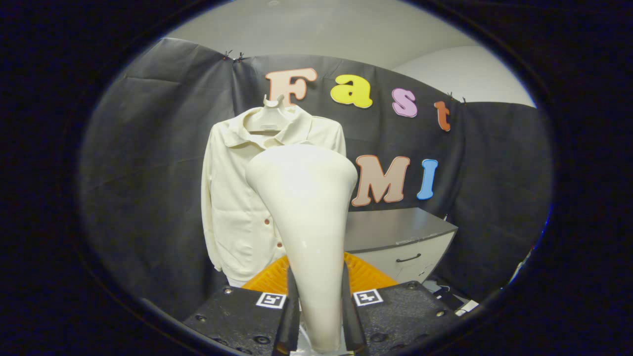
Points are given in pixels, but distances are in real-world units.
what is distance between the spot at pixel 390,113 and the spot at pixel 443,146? In the real scene, the spot at pixel 390,113 and the spot at pixel 443,146 are separated by 49.9 cm, point to point.
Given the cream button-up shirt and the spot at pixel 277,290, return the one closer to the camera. Out of the cream button-up shirt and the spot at pixel 277,290, closest to the camera is the spot at pixel 277,290.
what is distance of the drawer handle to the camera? The camera sees the drawer handle at a depth of 46.9 cm.
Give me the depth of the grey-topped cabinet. The image puts the grey-topped cabinet at a depth of 53.3 cm.
